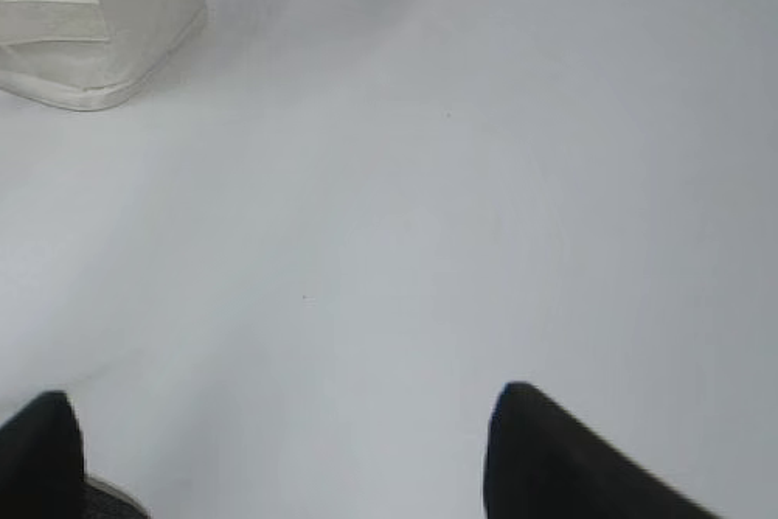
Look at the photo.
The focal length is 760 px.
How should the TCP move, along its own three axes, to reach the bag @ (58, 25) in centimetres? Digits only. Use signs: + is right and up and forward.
-12.5, 3.0, 37.2
